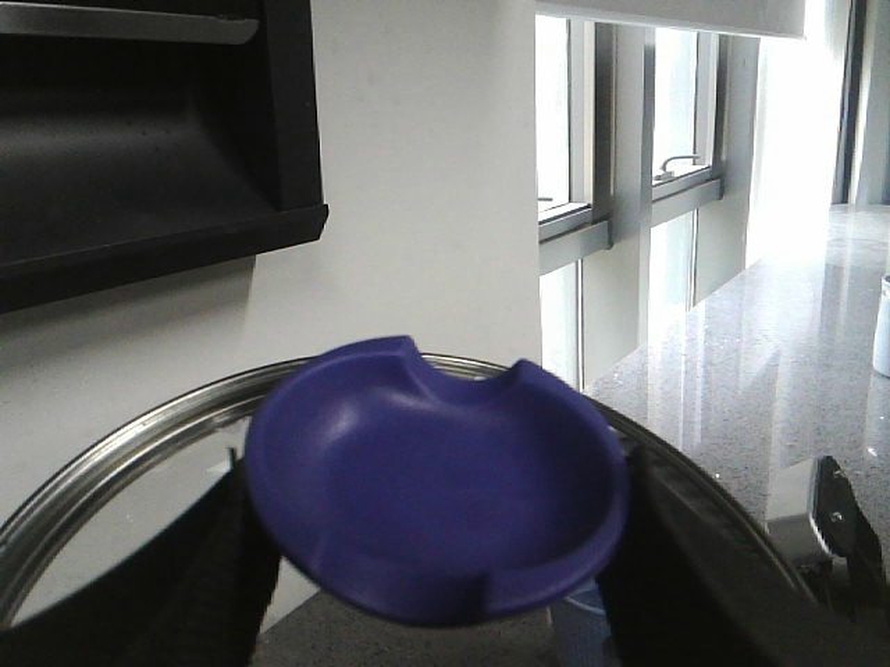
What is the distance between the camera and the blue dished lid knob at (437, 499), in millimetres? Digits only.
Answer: 109
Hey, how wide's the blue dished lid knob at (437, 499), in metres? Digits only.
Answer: 0.058
